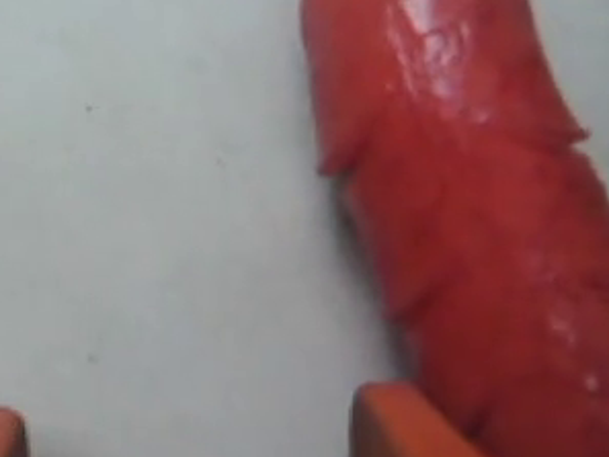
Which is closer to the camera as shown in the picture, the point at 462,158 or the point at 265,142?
the point at 462,158

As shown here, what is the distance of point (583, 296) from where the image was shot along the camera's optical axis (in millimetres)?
110

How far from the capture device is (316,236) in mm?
140

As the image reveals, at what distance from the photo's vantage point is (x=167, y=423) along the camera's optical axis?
139 millimetres

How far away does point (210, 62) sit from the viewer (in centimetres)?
13.8

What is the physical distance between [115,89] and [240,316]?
0.036 meters

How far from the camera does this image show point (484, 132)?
112 millimetres

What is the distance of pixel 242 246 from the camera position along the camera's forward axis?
5.48 inches

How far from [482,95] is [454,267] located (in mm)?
19

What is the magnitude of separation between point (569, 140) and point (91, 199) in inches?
2.45

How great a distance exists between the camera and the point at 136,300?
0.138 metres

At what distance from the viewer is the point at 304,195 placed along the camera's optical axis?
0.140 m

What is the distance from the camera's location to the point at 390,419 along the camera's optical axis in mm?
111

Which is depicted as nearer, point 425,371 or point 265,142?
point 425,371

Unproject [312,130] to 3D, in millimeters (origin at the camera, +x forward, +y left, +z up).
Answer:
(140, -1, 14)

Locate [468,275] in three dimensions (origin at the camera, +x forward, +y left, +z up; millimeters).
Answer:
(111, -17, -5)

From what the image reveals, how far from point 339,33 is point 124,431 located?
0.062 meters

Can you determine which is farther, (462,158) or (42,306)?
(42,306)

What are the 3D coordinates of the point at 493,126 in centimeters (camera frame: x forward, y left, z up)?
(11.2, -2.0, 1.1)

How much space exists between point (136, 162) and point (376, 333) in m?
0.041

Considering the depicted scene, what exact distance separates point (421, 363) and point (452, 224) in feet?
0.056
